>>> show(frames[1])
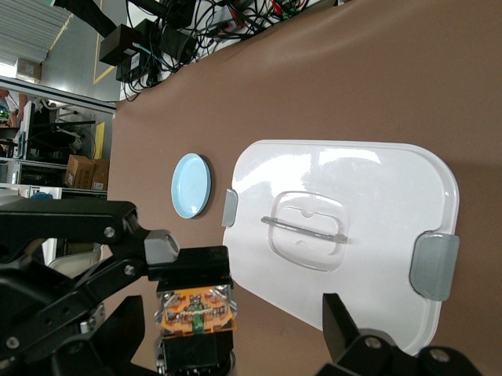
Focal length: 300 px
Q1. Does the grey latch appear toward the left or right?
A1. Right.

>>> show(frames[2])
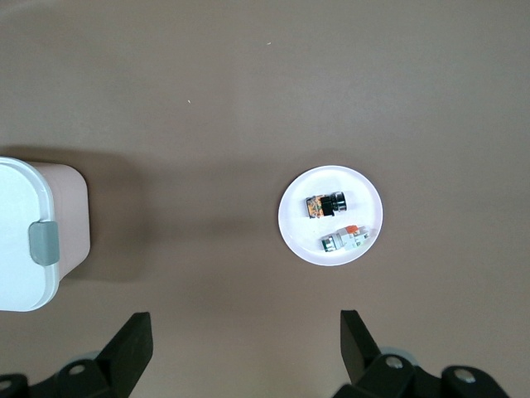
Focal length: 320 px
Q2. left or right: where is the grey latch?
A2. Left.

